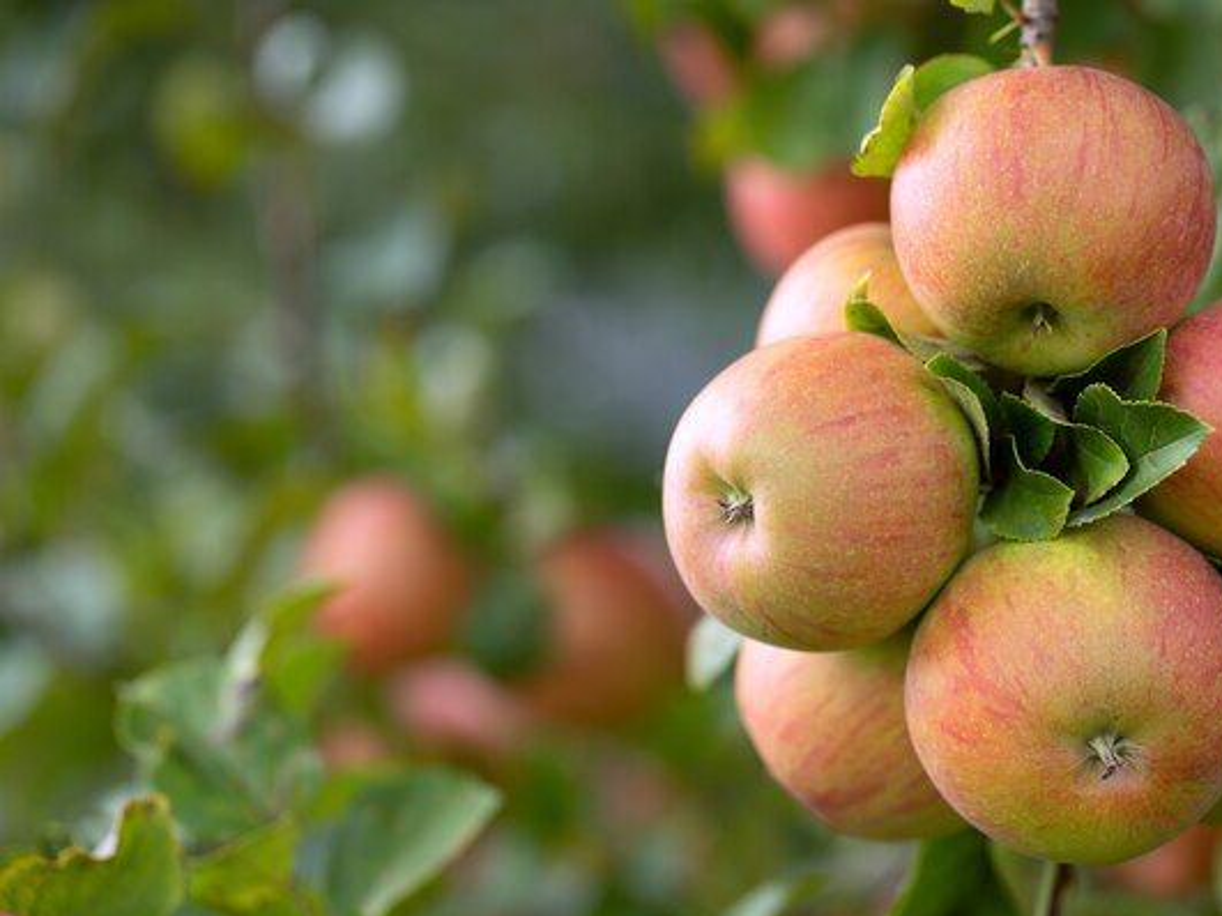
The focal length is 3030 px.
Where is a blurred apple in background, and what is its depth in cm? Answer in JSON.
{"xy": [387, 571], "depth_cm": 114.0}
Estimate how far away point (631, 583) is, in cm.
120.3
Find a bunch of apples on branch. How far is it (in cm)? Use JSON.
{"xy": [1039, 495], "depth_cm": 65.7}
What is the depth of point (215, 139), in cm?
132.3
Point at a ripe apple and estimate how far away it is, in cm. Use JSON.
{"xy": [1085, 691], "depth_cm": 63.2}
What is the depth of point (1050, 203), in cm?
64.8
